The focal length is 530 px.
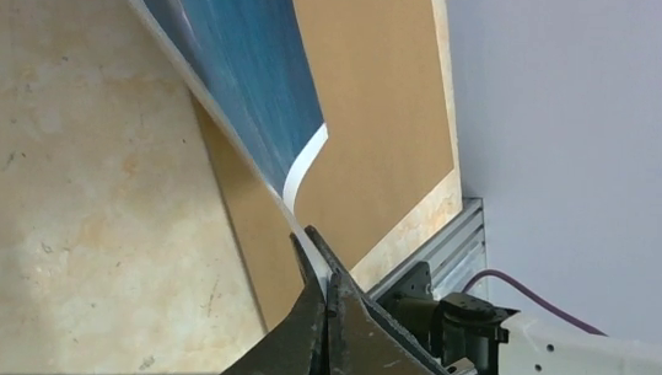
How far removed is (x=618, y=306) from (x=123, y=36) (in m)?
0.754

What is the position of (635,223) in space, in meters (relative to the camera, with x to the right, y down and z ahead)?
(0.418, 0.049, 0.724)

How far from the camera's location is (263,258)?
17.11 inches

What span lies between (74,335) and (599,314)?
0.745m

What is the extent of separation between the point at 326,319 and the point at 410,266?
0.555 m

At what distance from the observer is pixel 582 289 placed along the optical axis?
2.601ft

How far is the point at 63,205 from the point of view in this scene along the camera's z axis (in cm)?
30.3

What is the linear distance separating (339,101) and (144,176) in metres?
0.228

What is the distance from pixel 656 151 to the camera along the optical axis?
0.684 meters

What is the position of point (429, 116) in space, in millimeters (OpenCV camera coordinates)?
(124, -89, 677)

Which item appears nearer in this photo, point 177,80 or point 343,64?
point 177,80

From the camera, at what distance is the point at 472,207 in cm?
81.5

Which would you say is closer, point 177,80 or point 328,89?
point 177,80

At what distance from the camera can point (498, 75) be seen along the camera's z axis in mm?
768

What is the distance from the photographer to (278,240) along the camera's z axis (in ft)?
1.476

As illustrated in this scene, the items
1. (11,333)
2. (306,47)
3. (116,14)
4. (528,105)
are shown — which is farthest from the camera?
(528,105)

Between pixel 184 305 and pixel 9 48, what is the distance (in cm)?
19.4

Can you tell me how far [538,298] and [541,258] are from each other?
2.61 inches

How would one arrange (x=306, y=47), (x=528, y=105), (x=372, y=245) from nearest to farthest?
(x=306, y=47) < (x=372, y=245) < (x=528, y=105)

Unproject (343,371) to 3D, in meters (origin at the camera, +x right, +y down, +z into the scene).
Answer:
(0.002, 0.028, 0.080)

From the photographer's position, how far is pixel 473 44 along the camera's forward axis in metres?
0.773

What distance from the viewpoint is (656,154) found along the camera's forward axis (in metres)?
0.684
